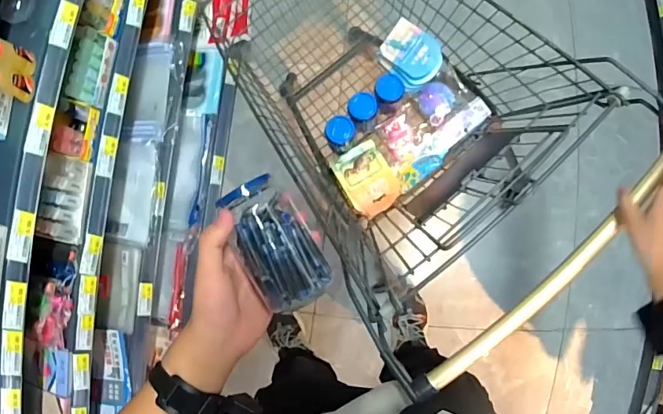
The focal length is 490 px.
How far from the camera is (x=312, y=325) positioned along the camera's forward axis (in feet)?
4.746

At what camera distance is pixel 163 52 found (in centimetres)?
108.5

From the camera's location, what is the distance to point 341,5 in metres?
1.096

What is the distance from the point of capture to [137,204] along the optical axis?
1.088m

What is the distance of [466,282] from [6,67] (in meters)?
1.256

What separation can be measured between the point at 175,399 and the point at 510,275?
119.8 cm

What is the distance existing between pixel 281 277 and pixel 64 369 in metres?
0.686

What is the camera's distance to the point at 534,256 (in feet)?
4.581

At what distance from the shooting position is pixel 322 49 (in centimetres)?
109.6

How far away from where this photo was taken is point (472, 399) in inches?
25.69

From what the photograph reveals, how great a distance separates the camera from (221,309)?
16.32 inches

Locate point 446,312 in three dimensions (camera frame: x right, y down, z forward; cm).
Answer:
(33.7, 31.5, 137.9)

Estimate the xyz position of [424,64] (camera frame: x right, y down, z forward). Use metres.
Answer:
(0.207, -0.305, 1.018)

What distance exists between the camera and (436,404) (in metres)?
0.554

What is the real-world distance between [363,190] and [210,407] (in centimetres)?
67.9

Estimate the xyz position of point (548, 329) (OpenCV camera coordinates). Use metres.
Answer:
(0.677, 0.403, 1.382)
